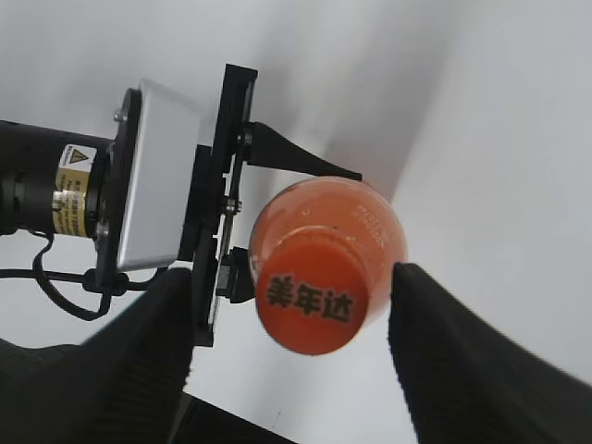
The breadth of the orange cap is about 2.8 centimetres.
